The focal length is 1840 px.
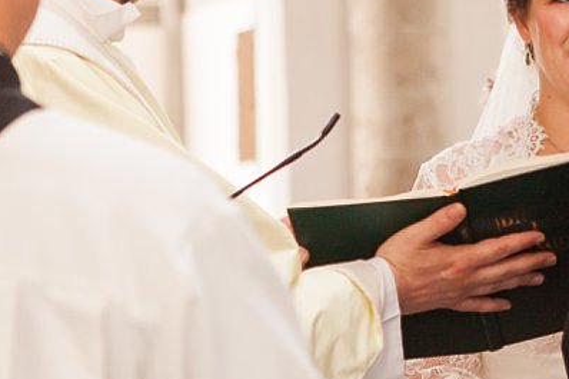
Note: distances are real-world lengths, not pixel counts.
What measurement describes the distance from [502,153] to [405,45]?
572cm

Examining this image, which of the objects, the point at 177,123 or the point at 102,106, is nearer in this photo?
the point at 102,106

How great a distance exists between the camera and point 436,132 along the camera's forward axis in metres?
9.22

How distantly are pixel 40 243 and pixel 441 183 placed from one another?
1.80 meters

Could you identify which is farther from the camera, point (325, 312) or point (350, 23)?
point (350, 23)

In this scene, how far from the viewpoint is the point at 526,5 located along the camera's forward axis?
3.53m

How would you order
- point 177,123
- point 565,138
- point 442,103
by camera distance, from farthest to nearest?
point 177,123
point 442,103
point 565,138

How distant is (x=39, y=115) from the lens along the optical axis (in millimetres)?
1816

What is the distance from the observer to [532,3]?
3.50 m

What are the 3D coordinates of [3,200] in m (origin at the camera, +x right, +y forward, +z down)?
(-0.27, 1.78, 0.01)

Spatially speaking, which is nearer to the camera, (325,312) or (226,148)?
(325,312)

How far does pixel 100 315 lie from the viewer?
1.76 m

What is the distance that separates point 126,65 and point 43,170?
114 centimetres

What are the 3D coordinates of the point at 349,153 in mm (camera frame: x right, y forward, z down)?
(337, 9533, -185)

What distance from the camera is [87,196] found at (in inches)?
69.7

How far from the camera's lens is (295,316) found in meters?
1.88

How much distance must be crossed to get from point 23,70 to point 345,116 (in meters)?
6.74

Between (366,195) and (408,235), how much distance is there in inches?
247

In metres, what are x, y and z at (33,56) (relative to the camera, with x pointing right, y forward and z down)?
(-0.37, 2.75, -0.20)

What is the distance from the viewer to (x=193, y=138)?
14.6m

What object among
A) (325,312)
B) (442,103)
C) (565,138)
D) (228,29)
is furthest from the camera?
(228,29)

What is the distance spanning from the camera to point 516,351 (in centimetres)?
343

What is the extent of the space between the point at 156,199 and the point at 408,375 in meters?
1.70
